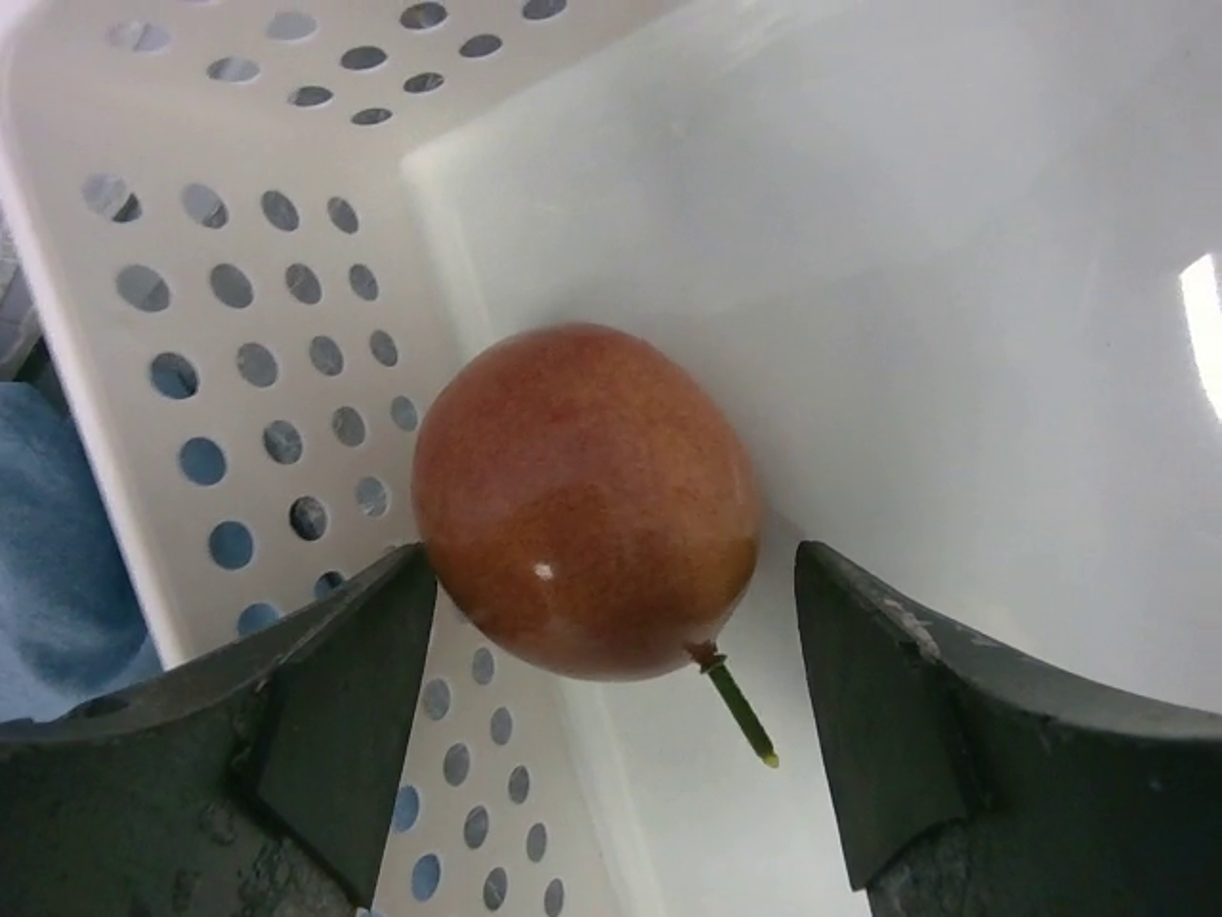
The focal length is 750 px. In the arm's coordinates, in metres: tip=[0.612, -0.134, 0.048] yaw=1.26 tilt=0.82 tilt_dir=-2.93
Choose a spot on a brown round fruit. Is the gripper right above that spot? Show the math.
Brown round fruit: pixel (583, 497)
Going straight down, the gripper lands at: (610, 553)
Error right in the picture ≈ 0.009 m, after correcting for the viewing angle (in raw pixels, the point is left of the landing spot)
Error up in the picture ≈ 0.019 m
Picture right, in the arm's axes = (cos(yaw), sin(yaw)) = (cos(1.26), sin(1.26)) = (0.306, 0.952)
Picture up, in the arm's axes = (-sin(yaw), cos(yaw)) = (-0.952, 0.306)
Move = error right * picture right + error up * picture up = 0.009 * (0.306, 0.952) + 0.019 * (-0.952, 0.306) = (-0.015, 0.014) m
Target = tip + move = (0.612, -0.134) + (-0.015, 0.014) = (0.597, -0.120) m
Distance to move = sqrt((-0.015)^2 + 0.014^2) = 0.021 m
Lined up (within 0.02 m)? 0.021 >= 0.02, so no
